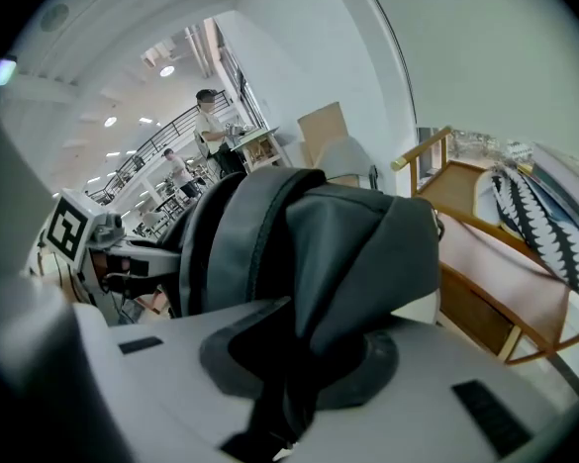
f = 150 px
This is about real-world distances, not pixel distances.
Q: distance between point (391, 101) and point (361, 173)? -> Roughly 45.9 cm in a straight line.
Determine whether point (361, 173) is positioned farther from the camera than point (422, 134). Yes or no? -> Yes
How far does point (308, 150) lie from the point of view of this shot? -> About 139.9 cm.
